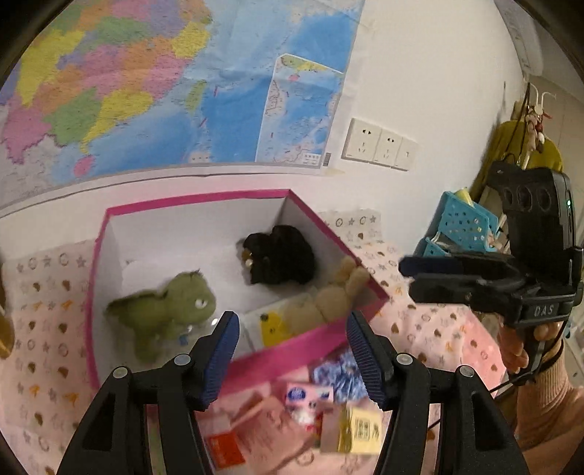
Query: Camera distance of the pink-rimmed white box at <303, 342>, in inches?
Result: 6.8
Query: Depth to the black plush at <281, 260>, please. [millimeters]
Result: 323
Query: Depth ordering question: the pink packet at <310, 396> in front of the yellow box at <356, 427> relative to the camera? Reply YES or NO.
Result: NO
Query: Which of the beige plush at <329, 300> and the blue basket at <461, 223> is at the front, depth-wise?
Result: beige plush
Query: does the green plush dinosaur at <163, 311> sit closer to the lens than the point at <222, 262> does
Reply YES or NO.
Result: YES
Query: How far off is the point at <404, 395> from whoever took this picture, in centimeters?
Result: 5.1
